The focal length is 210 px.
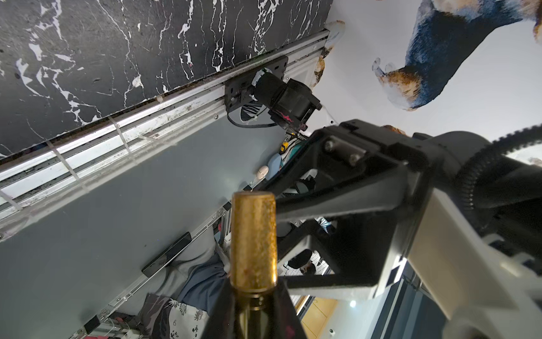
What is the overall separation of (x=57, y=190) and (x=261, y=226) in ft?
1.13

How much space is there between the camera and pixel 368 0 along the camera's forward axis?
54.3 cm

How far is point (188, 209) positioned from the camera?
0.58 m

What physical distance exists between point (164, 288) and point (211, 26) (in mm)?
868

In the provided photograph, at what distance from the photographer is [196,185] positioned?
540mm

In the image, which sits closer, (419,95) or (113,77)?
(113,77)

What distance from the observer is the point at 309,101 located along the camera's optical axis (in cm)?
40.8

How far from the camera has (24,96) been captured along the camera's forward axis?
0.19 meters

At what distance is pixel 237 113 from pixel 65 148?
0.31m

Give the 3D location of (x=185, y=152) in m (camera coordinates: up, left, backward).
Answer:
(0.033, 0.178, -0.429)

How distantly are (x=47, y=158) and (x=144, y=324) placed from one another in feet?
2.58

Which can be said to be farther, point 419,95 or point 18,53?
point 419,95

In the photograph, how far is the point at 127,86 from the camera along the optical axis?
0.868 ft

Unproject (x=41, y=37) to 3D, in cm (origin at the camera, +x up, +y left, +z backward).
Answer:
(11.2, 20.8, -18.0)

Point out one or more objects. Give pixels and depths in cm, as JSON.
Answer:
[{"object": "gold metallic lipstick tube", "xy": [253, 324], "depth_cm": 7.2}]

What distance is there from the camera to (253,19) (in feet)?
1.21

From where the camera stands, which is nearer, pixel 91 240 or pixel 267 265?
pixel 267 265

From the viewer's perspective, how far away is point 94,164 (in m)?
0.29
